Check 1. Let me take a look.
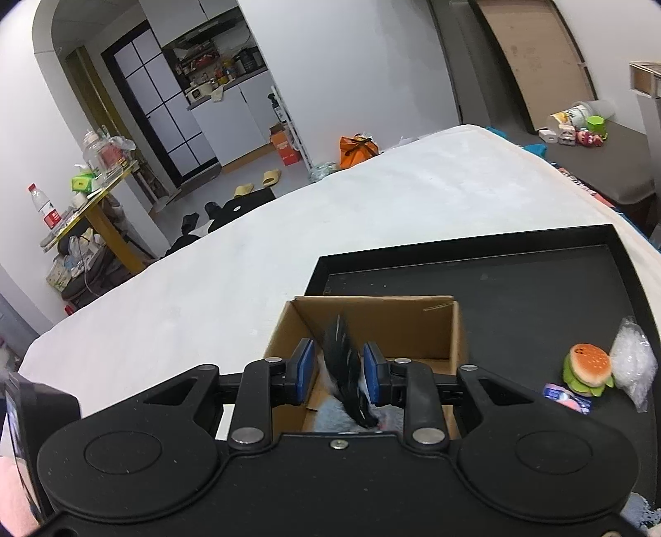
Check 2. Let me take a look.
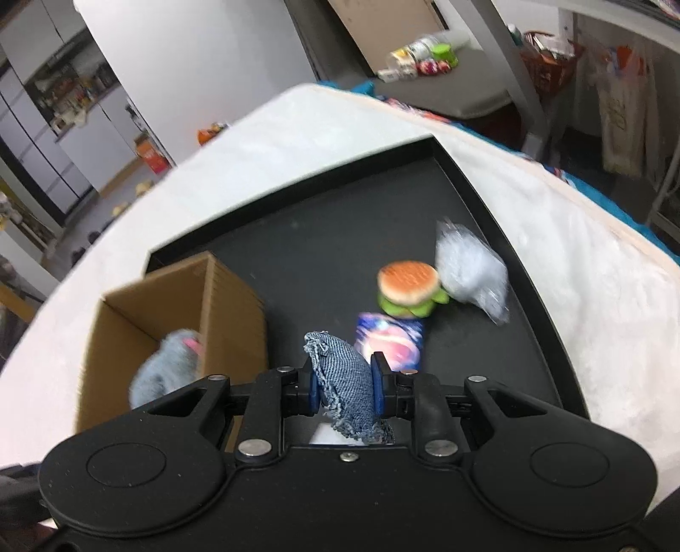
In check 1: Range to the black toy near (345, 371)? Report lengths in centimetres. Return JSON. {"result_cm": 11.7}
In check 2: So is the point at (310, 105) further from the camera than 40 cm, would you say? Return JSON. {"result": true}
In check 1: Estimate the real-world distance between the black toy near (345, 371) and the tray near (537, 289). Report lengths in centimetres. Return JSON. {"result_cm": 26.4}
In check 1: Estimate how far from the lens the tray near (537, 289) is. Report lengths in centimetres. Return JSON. {"result_cm": 27.7}
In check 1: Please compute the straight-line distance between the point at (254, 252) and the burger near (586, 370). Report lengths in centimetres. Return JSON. {"result_cm": 51.8}
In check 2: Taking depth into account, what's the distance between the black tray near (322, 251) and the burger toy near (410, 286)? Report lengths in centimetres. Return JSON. {"result_cm": 11.6}
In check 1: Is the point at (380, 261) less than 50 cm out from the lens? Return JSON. {"result": true}
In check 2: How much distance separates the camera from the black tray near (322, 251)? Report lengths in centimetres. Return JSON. {"result_cm": 30.7}
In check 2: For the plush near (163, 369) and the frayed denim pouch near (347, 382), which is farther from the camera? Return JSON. {"result": "plush"}
